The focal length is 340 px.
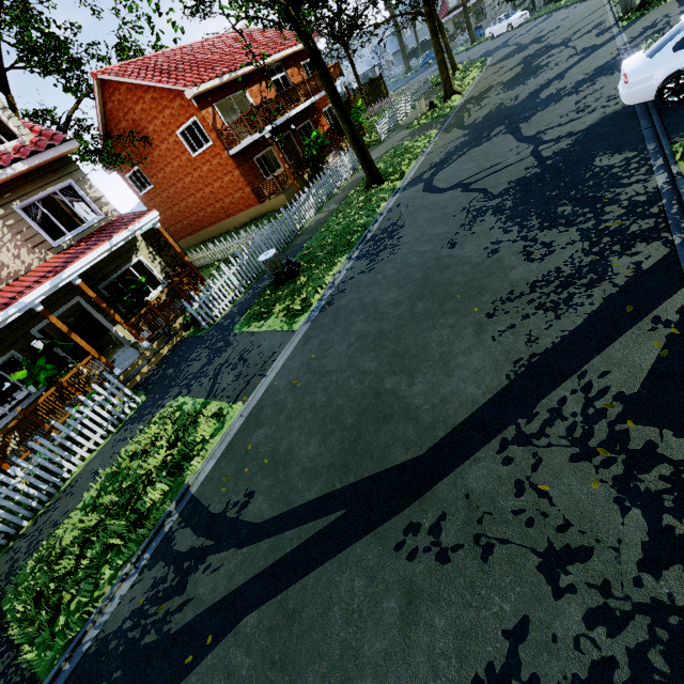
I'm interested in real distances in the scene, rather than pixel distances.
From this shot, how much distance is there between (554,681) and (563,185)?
27.5ft

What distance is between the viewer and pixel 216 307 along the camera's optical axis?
12.2 m

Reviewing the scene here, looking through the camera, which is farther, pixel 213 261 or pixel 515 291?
pixel 213 261

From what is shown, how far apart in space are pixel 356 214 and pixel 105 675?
12909 mm

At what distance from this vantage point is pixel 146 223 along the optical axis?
1131cm

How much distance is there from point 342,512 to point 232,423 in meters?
3.44

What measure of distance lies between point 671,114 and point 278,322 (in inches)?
398

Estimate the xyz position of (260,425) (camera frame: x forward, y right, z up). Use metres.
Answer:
(6.35, -1.52, -1.56)

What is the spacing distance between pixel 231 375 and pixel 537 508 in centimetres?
671

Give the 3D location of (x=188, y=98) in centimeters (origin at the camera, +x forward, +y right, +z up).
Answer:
(1670, -749, 1187)

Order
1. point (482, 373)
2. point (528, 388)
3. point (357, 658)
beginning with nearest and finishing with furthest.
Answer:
1. point (357, 658)
2. point (528, 388)
3. point (482, 373)

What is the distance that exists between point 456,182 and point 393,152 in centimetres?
822

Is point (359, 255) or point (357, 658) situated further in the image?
point (359, 255)

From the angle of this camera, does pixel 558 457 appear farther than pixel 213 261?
No

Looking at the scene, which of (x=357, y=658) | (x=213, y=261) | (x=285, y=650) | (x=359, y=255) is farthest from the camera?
(x=213, y=261)

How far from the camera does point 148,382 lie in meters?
10.2

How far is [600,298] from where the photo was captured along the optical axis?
4.79m

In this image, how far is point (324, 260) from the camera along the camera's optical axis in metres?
10.9

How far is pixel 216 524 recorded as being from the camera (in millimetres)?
5109

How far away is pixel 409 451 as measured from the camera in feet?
14.6

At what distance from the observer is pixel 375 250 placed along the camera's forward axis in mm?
9719

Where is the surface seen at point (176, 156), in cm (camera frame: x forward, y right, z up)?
(2000, -966, 1084)

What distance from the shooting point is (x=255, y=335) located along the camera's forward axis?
918 cm
